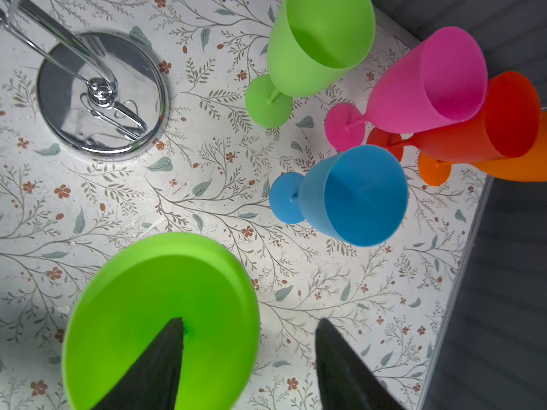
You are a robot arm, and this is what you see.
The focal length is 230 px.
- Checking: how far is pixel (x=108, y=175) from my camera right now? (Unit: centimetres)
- 27.9 cm
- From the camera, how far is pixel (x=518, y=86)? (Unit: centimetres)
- 27.2 cm
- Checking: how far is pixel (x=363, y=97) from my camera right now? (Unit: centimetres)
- 40.1 cm
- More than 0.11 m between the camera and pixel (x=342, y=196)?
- Yes
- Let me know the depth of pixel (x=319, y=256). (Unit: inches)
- 15.1 in
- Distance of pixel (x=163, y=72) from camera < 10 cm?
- No
